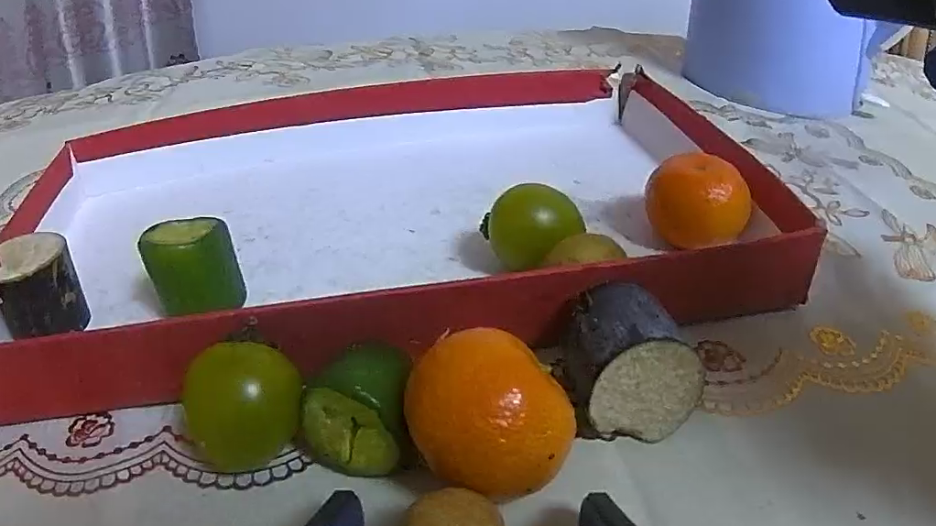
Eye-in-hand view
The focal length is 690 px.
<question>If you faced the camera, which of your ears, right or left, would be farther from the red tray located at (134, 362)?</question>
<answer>left</answer>
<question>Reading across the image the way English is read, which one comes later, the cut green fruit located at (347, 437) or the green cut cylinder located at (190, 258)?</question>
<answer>the cut green fruit</answer>
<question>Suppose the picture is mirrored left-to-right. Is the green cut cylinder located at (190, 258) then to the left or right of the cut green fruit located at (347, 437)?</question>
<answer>right</answer>
